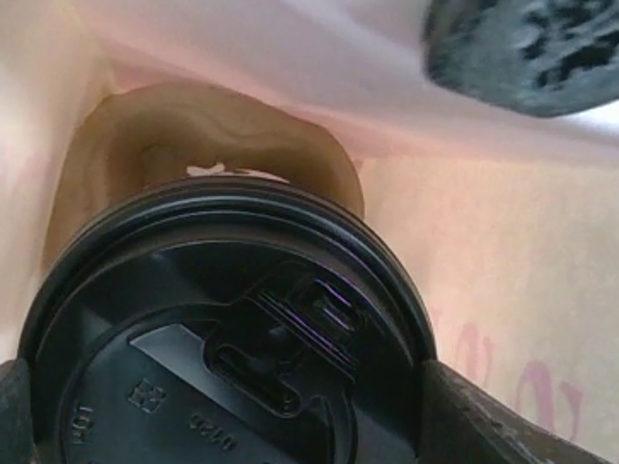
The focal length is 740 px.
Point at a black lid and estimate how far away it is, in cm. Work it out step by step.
Location: (225, 348)
Endpoints: (20, 349), (418, 408)
Size in the image = √((418 − 20)² + (408 − 349)²) = 402 px
Actual size ≈ 7.6 cm
Depth = focal length × actual size / size in the image = 740 × 7.6 / 402 = 14.0 cm
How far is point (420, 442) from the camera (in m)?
0.14
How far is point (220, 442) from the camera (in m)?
0.14
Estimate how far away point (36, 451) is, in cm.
14.0
